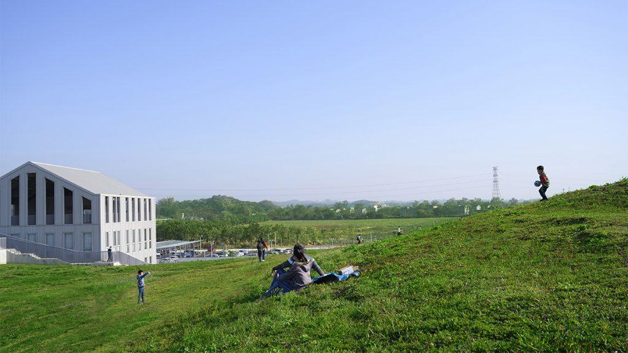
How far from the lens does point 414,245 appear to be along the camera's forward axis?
14.4 meters

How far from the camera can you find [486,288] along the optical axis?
26.0ft

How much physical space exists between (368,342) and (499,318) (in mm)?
2034

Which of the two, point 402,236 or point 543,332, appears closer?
point 543,332

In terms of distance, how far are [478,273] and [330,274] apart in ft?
11.6

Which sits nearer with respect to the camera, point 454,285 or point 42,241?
point 454,285

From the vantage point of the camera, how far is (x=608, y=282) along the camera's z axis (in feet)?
23.9

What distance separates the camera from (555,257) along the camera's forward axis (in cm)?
947

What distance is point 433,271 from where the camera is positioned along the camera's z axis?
9.95m

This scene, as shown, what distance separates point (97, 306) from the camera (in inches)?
658

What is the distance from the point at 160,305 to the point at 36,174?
27649 millimetres

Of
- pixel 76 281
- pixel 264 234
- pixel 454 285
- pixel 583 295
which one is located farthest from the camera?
pixel 264 234

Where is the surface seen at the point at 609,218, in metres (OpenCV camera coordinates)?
(8.46, 1.20, 12.12)

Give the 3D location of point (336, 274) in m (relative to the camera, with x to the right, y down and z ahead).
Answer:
(0.58, 2.48, 10.72)

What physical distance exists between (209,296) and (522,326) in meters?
11.6

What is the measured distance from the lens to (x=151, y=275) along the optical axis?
24.4m

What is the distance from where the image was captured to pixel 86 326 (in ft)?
44.9

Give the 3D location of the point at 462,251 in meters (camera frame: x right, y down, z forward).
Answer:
(4.11, 2.08, 11.69)

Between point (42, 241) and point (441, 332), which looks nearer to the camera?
point (441, 332)

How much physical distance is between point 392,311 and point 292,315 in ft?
6.96

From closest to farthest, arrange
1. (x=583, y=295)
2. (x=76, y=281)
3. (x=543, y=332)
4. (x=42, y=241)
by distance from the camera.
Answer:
(x=543, y=332) < (x=583, y=295) < (x=76, y=281) < (x=42, y=241)

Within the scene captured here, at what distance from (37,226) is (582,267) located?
131ft

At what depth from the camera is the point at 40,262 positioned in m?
31.6
